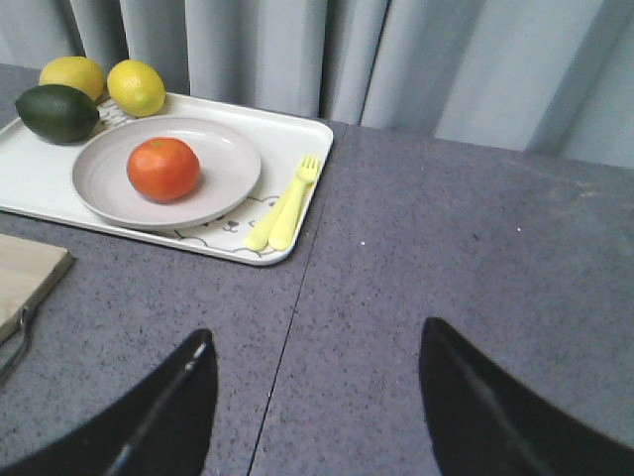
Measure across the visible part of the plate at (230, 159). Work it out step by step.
True span: about 19.6 cm
Edges: (72, 173), (260, 173)
Span in pixels = 260 - 72 = 188 px
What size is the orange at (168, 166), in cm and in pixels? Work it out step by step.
True span: about 6.8 cm
Edges: (133, 184), (194, 154)
Span in pixels = sqrt((194 - 133)^2 + (184 - 154)^2) = 68 px
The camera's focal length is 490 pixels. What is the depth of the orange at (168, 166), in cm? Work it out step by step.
Depth = focal length * true span / span in pixels = 490 * 6.8 / 68 = 49.0 cm
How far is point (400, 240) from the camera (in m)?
0.518
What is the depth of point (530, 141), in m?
0.664
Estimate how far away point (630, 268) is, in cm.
51.5
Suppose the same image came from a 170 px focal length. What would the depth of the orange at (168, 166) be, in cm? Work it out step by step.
Depth = focal length * true span / span in pixels = 170 * 6.8 / 68 = 17.0 cm
